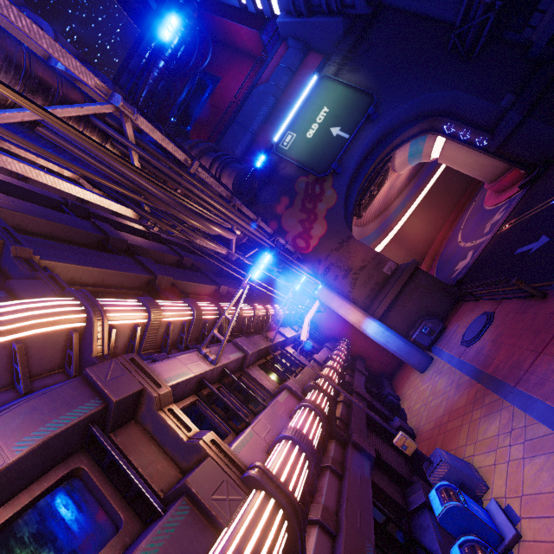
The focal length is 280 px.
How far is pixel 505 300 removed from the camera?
12500 mm

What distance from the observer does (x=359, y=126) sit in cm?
2195

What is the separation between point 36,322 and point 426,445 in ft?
42.4

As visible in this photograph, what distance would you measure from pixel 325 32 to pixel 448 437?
30402 millimetres

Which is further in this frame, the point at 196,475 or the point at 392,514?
the point at 392,514

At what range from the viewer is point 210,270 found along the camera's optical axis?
1959cm

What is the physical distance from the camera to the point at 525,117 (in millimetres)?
18969

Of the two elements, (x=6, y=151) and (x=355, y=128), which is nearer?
(x=6, y=151)

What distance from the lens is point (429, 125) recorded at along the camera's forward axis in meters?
24.9

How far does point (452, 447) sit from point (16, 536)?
11019 millimetres

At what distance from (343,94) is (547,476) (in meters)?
25.5

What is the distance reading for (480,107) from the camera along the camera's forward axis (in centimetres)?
2083

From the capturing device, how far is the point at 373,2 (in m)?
21.0

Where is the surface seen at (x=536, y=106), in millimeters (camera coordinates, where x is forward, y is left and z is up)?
(18844, -17637, 11630)

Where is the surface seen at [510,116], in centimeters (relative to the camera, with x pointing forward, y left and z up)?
(1969, -1658, 1141)

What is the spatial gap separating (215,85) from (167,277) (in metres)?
40.8

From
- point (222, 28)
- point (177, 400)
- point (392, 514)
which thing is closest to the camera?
point (177, 400)

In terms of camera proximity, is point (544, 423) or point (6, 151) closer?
point (544, 423)

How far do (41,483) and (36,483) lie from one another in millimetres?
56

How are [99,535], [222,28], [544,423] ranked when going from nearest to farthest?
[99,535] < [544,423] < [222,28]

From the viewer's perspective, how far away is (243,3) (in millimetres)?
33719

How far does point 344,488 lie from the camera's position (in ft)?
20.0

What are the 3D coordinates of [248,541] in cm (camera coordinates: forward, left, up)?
(319, 32, -304)
